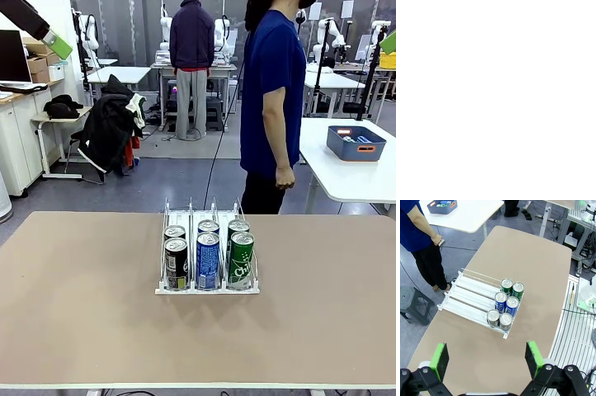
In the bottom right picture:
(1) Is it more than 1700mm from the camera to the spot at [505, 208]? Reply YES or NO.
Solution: YES
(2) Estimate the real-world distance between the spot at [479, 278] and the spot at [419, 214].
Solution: about 589mm
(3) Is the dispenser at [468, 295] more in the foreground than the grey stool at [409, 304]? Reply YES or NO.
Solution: YES
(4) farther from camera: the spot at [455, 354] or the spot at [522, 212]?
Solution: the spot at [522, 212]
